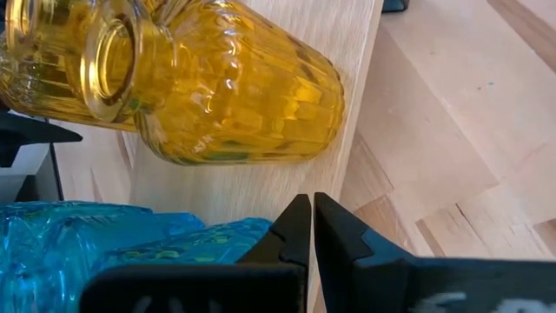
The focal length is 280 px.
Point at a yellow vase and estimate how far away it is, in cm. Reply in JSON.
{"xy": [230, 91], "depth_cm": 8.3}
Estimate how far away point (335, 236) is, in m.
0.071
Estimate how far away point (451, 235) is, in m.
0.152
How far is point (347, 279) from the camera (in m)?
0.062
